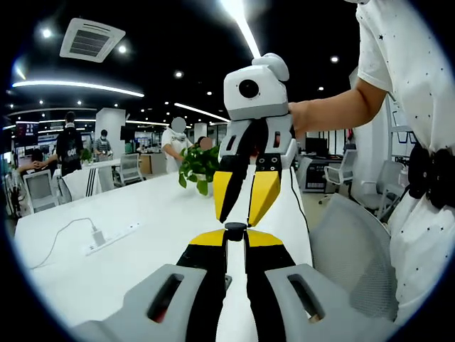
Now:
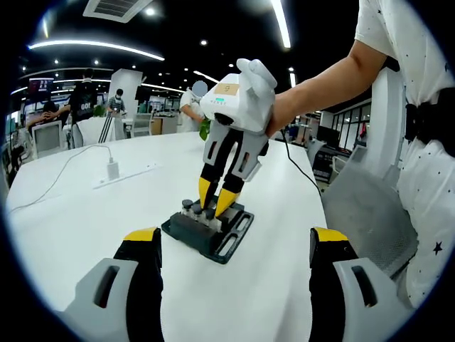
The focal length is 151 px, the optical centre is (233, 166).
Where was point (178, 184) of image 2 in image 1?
[160, 247]
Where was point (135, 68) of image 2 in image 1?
[117, 106]
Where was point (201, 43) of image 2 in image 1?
[176, 75]
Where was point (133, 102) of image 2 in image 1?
[119, 142]
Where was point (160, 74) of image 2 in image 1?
[142, 110]
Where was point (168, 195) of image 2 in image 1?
[151, 262]
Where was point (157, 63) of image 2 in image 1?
[138, 99]
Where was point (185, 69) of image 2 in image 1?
[166, 103]
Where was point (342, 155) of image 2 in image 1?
[333, 162]
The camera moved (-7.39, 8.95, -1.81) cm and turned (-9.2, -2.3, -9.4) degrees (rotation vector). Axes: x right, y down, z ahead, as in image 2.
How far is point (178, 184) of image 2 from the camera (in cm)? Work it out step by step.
Match in image 1: (160, 247)
Lens distortion: too large to triangulate
Depth ≈ 42.0 cm
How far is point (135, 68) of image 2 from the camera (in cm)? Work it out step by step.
Match in image 1: (117, 106)
Lens distortion: too large to triangulate
Depth ≈ 389.6 cm
